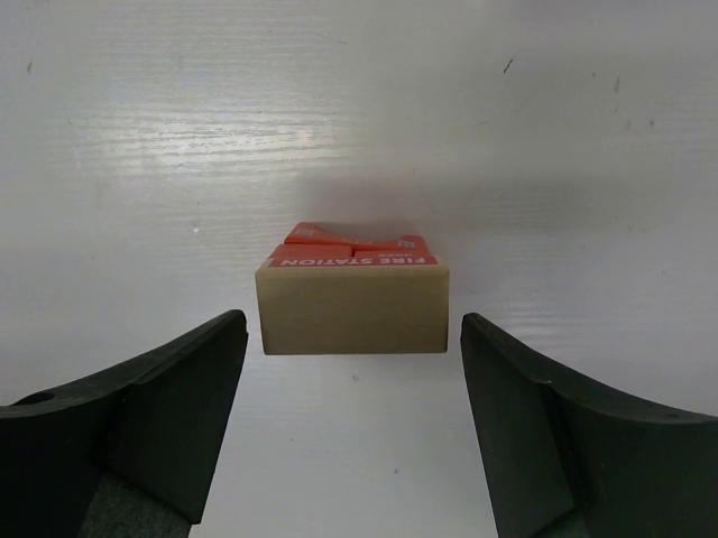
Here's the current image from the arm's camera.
Prompt: Work out how far pixel 164,67 is from the camera's viewpoint. Use cm.
Response: 18.6cm

Prompt: Identify whichever of pixel 369,424 and pixel 599,203 lies farther from the camera.
Response: Pixel 369,424

Prompt: How long would a straight line from pixel 369,424 to pixel 132,365 be, in cm?
Response: 16.0cm

Prompt: Please determine how far apart pixel 210,447 and pixel 164,67 are. Use cm.
Response: 15.6cm

Prompt: Less than 30cm between the lens and pixel 210,447? Reply YES or NO.
Response: YES

Prompt: How far off is pixel 451,260 from whoever took this picture, in cm?
Response: 20.7cm

Prompt: Give me the depth of pixel 132,365. Use cm.
Response: 9.6cm

